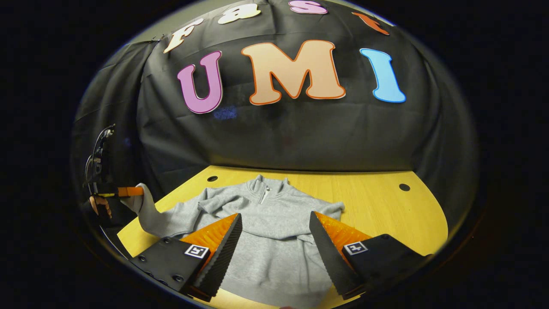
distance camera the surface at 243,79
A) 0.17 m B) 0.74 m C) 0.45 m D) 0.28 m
C) 0.45 m
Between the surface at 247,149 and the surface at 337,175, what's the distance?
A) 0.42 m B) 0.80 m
A) 0.42 m
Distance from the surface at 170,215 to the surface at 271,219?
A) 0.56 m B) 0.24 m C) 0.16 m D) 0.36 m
D) 0.36 m
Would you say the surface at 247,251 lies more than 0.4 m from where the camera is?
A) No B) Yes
A) No
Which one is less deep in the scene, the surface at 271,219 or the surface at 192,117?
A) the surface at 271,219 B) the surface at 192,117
A) the surface at 271,219
